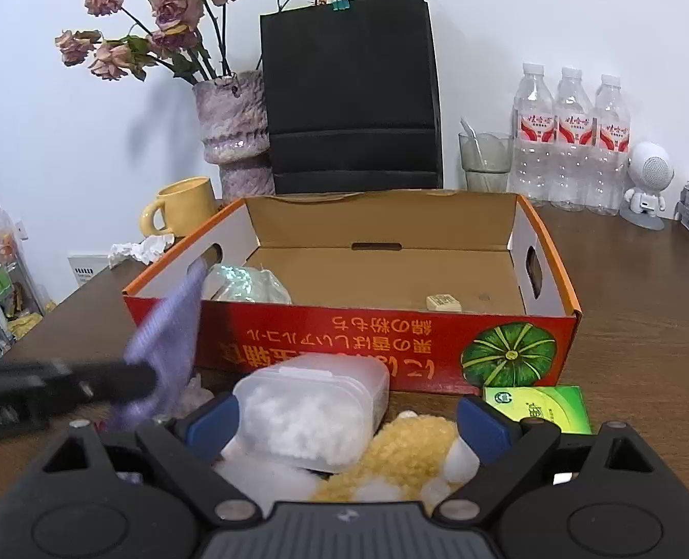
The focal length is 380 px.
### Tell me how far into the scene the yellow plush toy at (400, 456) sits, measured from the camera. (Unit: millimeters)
147 mm.

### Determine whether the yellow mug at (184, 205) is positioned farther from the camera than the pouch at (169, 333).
Yes.

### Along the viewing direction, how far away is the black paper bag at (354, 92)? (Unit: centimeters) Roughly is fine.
49 cm.

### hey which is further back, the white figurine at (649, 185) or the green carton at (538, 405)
The white figurine.

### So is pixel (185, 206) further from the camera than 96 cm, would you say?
No.

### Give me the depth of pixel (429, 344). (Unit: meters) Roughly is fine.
0.22 m.

